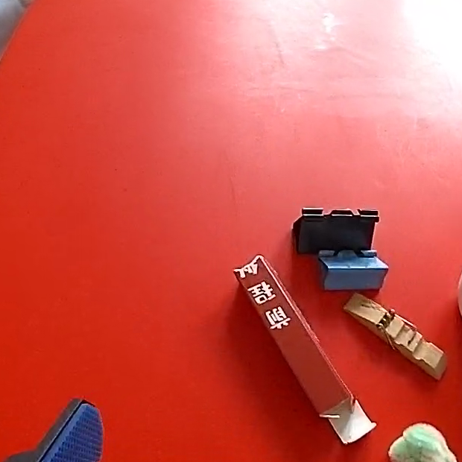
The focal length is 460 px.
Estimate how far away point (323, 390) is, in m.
0.186
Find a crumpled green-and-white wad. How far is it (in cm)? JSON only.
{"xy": [425, 458], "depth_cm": 17.4}
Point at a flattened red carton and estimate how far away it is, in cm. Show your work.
Position in the image: (296, 346)
Opposite edges: (245, 263), (359, 439)
Size in the image = sqrt((359 - 245)^2 + (439 - 263)^2) = 210 px
Actual size: about 9.4 cm
Distance = focal length * actual size / size in the image = 460 * 9.4 / 210 = 20.6 cm
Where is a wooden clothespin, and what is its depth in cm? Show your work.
Position in the image: (393, 337)
Opposite edges: (351, 297), (445, 369)
Size in the image = sqrt((445 - 351)^2 + (369 - 297)^2) = 118 px
Actual size: about 5.9 cm
Distance = focal length * actual size / size in the image = 460 * 5.9 / 118 = 23.0 cm
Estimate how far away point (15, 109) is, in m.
0.255
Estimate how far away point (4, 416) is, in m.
0.165
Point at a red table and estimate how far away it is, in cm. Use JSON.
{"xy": [206, 74], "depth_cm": 30.2}
